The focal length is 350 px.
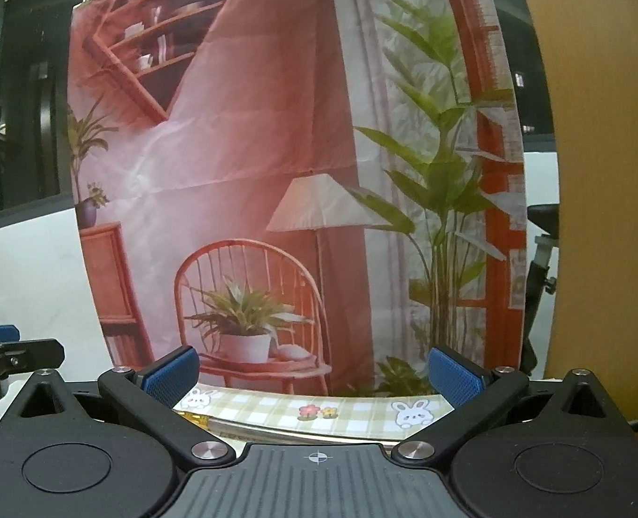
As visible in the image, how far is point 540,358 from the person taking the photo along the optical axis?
1.044 meters

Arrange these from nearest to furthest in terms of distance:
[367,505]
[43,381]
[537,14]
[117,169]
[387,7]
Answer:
[367,505]
[43,381]
[537,14]
[387,7]
[117,169]

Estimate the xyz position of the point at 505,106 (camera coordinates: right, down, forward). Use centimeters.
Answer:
(42.2, -34.5, 66.1)

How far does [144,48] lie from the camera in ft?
2.472

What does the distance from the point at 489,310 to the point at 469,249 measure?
15.9 centimetres

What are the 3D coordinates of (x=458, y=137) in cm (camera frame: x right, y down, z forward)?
(30.7, -26.8, 69.9)

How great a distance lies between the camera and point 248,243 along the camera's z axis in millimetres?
829

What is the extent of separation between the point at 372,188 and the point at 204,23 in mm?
603

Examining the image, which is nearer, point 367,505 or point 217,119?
point 367,505

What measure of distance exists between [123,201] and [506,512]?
1.017 m

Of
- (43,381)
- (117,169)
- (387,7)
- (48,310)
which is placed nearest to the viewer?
(43,381)

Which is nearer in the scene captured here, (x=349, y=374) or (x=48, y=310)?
(x=349, y=374)

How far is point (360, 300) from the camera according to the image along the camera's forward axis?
32.31 inches

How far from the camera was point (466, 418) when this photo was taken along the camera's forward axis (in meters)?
0.066

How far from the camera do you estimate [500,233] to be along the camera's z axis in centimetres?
72.7

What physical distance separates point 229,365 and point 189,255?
0.322 metres

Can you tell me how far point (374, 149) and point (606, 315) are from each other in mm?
585

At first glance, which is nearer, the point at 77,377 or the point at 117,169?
the point at 117,169

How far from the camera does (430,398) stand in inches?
25.03

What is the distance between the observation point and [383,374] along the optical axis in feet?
2.807

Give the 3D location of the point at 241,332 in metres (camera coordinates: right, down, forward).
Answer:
(-0.203, 0.192, 0.891)

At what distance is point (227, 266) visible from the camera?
85.2 centimetres

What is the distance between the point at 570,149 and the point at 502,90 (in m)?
0.248
